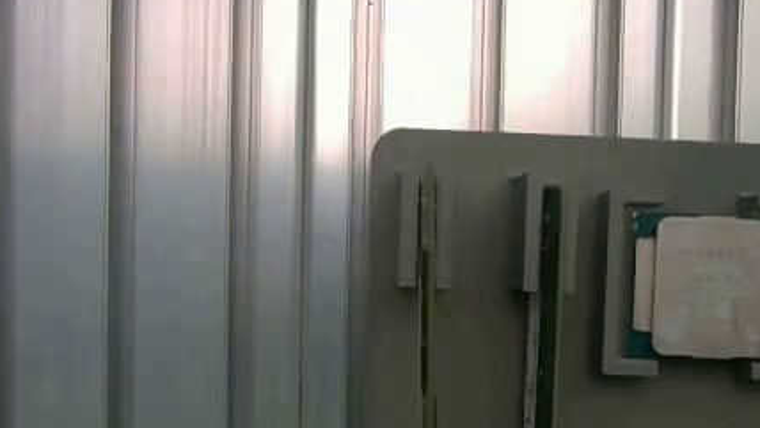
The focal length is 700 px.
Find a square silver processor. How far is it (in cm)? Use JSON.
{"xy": [711, 274], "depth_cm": 21.4}
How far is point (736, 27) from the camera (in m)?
0.235
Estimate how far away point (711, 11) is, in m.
0.234
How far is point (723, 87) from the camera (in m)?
0.236
